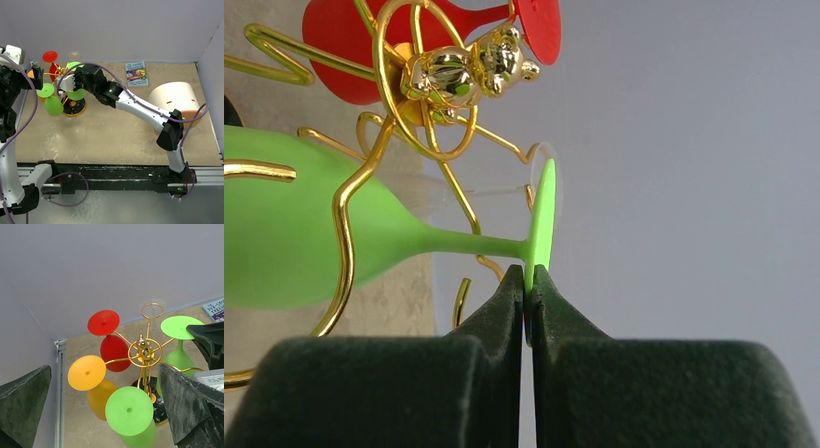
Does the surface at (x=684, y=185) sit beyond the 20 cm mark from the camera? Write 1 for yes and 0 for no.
1
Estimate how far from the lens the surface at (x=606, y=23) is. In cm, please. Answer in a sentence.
The camera depth at the surface at (x=606, y=23) is 48.4 cm.
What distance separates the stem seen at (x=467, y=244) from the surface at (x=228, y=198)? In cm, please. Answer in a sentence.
Measured point to point, the stem seen at (x=467, y=244) and the surface at (x=228, y=198) are 8.5 cm apart.
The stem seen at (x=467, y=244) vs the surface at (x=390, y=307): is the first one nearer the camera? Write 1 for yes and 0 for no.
1
